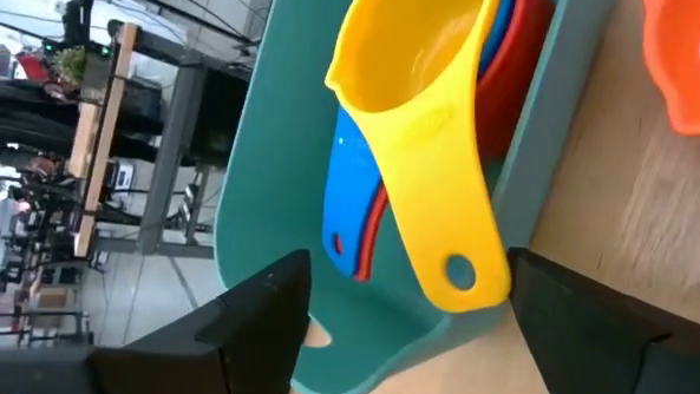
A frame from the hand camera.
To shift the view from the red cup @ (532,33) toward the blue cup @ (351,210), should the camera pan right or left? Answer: left
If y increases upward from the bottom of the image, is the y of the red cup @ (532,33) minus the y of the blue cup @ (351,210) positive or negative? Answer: positive
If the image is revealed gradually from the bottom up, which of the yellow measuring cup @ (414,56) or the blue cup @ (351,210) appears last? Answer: the yellow measuring cup
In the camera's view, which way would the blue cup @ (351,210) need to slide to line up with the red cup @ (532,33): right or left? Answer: right
